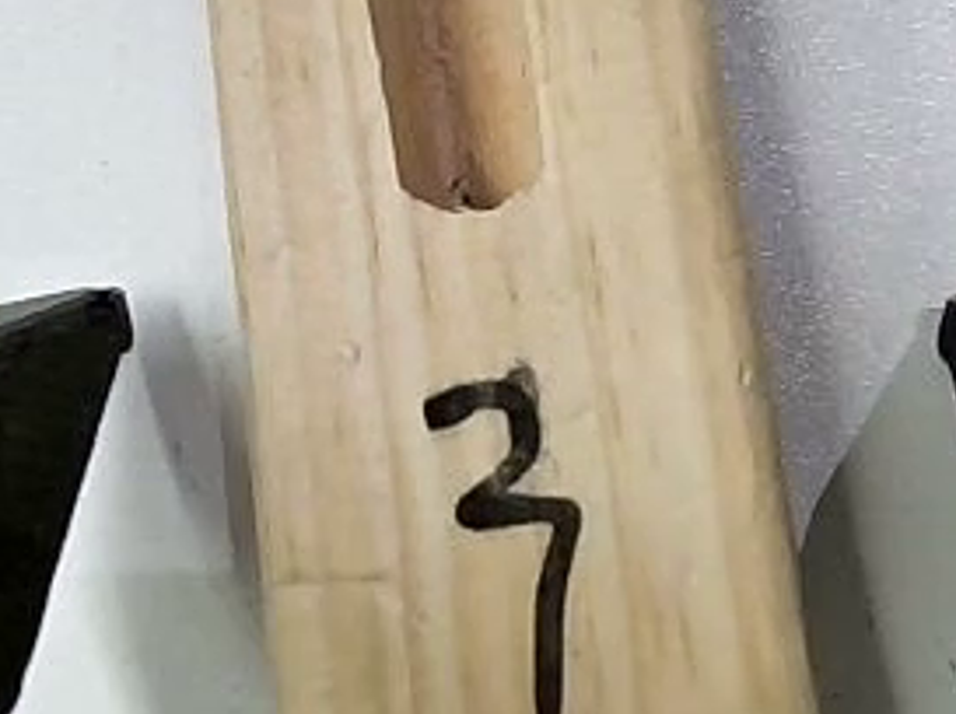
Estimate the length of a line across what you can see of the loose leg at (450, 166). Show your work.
Actual span: about 3.9 cm
Edge pixels: (229, 190), (720, 137)
Span in the image = sqrt((720 - 229)^2 + (190 - 137)^2) = 494 px
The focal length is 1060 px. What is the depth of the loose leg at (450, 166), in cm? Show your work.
Distance from the camera = focal length * actual span / span in the image = 1060 * 3.9 / 494 = 8.4 cm
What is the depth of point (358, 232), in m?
0.082
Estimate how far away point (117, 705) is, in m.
0.107
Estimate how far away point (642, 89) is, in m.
0.082
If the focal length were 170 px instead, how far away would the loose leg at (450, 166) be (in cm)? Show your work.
Distance from the camera = focal length * actual span / span in the image = 170 * 3.9 / 494 = 1.3 cm
